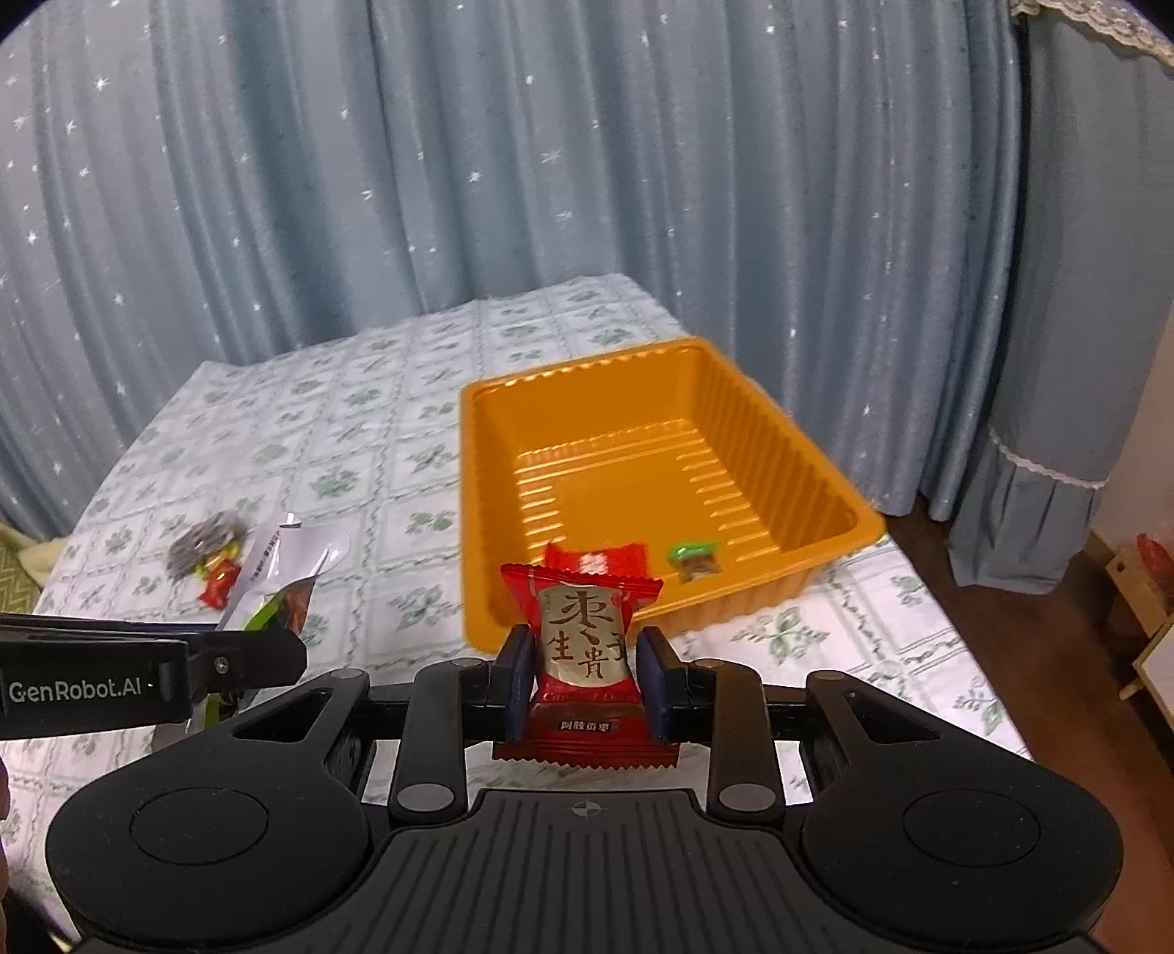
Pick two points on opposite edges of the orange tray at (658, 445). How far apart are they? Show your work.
True size: about 21.5 cm
Opposite edges: (461, 531), (824, 455)
Size in the image = sqrt((824 - 461)^2 + (531 - 455)^2) = 371 px
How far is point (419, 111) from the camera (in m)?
0.64
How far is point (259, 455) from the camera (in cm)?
54.1
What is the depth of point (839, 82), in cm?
70.5
